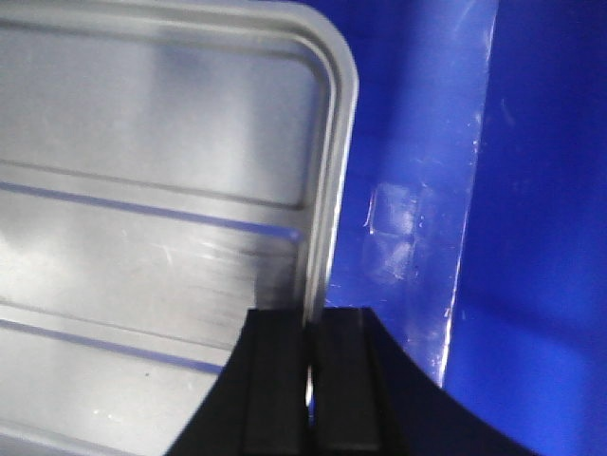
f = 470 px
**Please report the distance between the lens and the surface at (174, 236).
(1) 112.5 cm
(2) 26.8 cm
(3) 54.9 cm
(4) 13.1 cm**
4

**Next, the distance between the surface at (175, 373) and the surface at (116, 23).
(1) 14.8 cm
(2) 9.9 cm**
2

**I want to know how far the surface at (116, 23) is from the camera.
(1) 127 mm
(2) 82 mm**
1

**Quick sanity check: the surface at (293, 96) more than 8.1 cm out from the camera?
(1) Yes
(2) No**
1

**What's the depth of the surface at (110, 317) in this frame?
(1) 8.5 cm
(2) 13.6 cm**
2

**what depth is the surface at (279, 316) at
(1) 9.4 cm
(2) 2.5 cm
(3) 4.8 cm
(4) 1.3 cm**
1

